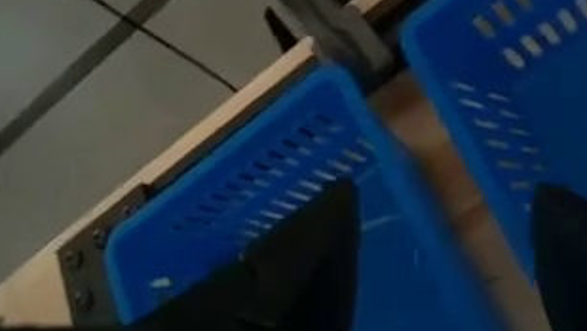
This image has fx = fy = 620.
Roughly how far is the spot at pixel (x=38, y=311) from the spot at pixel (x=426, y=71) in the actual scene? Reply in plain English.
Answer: 262 millimeters or so.
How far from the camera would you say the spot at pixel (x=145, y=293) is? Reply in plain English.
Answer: Somewhere near 232 millimeters.
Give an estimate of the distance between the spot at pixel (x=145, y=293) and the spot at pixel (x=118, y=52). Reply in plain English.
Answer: Around 1602 millimeters, point to point.
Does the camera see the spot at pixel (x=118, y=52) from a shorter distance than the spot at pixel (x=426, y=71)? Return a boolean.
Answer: False
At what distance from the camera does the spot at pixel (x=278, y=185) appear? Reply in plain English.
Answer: Roughly 229 millimeters from the viewpoint.
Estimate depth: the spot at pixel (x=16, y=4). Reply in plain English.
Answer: Its depth is about 2074 millimeters.
